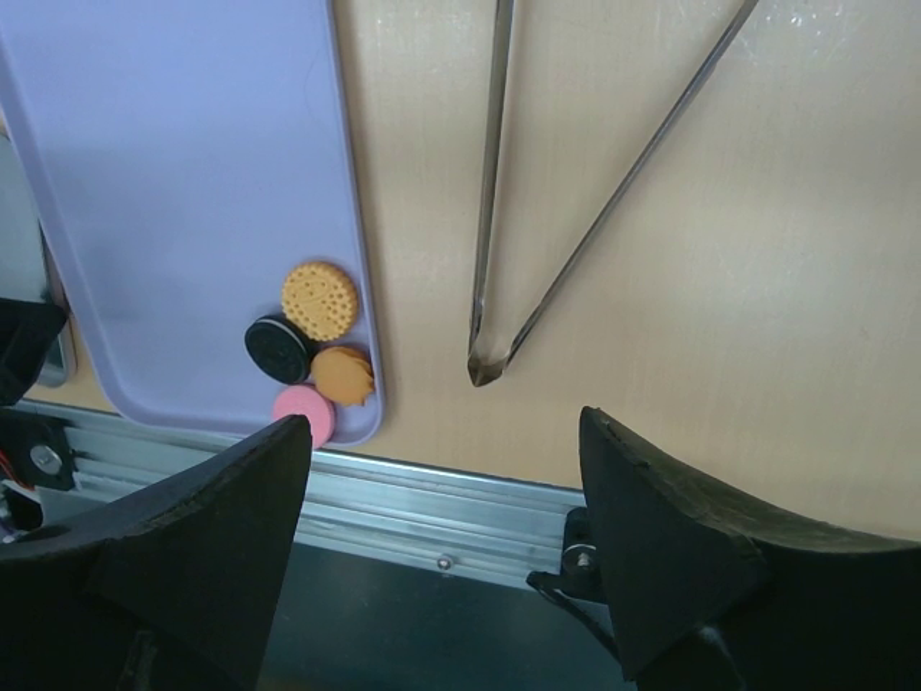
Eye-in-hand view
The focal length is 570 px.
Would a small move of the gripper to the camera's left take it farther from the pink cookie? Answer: no
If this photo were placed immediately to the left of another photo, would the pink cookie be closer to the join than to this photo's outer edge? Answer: no
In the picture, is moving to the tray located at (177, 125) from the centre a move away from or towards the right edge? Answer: away from
